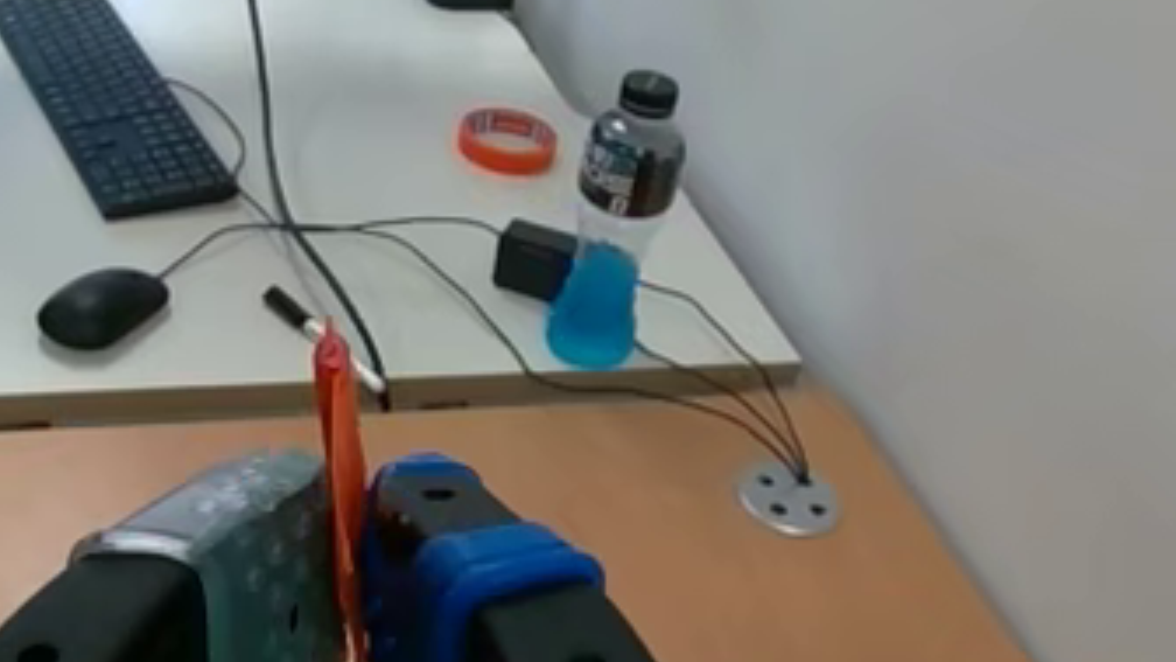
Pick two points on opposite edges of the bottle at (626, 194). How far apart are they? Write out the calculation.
Physical span ≈ 22.1 cm
Opposite edges: (590, 365), (652, 74)
Apparent span = sqrt((652 - 590)^2 + (365 - 74)^2) = 298 px
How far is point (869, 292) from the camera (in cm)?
103.3
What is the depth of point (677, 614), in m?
0.863
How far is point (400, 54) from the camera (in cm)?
137.1
